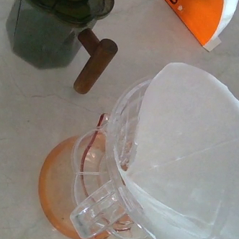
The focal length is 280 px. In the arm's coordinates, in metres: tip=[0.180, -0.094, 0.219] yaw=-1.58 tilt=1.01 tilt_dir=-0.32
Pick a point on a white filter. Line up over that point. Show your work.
White filter: pixel (199, 164)
Where the gripper would land: (11, 224)
Error right in the picture ≈ 0.097 m
Error up in the picture ≈ 0.033 m
Picture right, in the arm's axes = (cos(yaw), sin(yaw)) = (cos(-1.58), sin(-1.58)) = (-0.009, -1.000)
Picture up, in the arm's axes = (-sin(yaw), cos(yaw)) = (1.000, -0.009)
Move = error right × picture right + error up × picture up = 0.097 × (-0.009, -1.000) + 0.033 × (1.000, -0.009) = (0.032, -0.097) m
New position = tip + move = (0.180, -0.094) + (0.032, -0.097) = (0.212, -0.191) m
Distance to move = √(0.032² + (-0.097)²) = 0.102 m
Lined up before moving (within 0.02 m)? 0.102 ≥ 0.02, so no
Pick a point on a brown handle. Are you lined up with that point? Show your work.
Brown handle: pixel (94, 66)
Where the gripper would land: (11, 224)
Error right in the picture ≈ 0.050 m
Error up in the picture ≈ 0.143 m
Picture right, in the arm's axes = (cos(yaw), sin(yaw)) = (cos(-1.58), sin(-1.58)) = (-0.009, -1.000)
Picture up, in the arm's axes = (-sin(yaw), cos(yaw)) = (1.000, -0.009)
Move = error right × picture right + error up × picture up = 0.050 × (-0.009, -1.000) + 0.143 × (1.000, -0.009) = (0.143, -0.051) m
New position = tip + move = (0.180, -0.094) + (0.143, -0.051) = (0.323, -0.145) m
Distance to move = √(0.143² + (-0.051)²) = 0.152 m
Lined up (within 0.02 m)? 0.152 ≥ 0.02, so no
